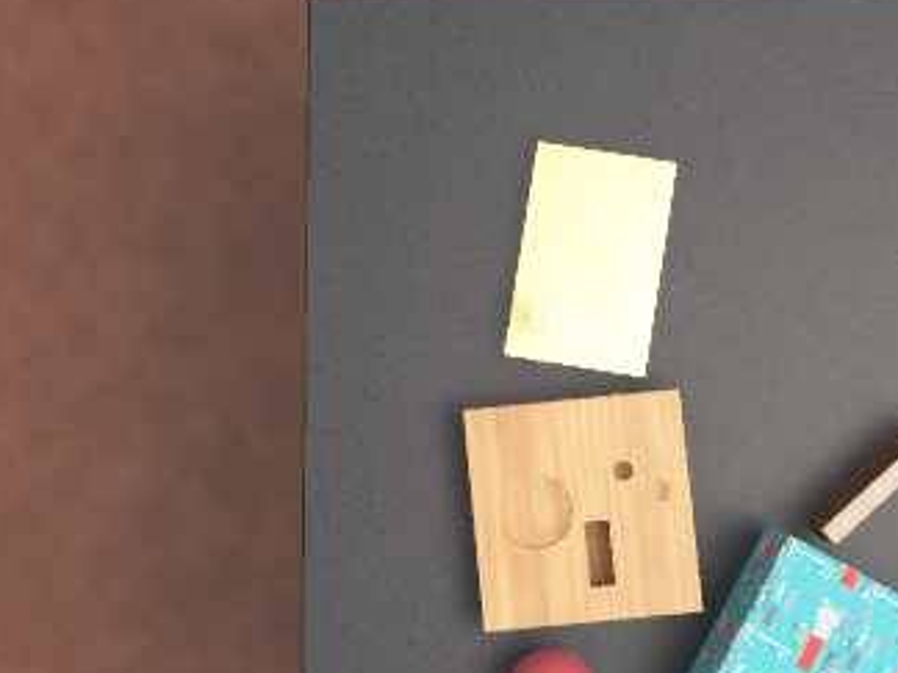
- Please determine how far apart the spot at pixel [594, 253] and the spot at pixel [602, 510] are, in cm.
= 19.0
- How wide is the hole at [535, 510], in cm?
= 5.4
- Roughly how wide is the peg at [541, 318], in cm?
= 1.9
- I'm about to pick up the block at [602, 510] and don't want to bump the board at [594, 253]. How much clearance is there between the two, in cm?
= 1.1
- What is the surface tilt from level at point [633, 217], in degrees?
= 0
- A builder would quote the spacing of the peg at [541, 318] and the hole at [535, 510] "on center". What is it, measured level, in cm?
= 13.8
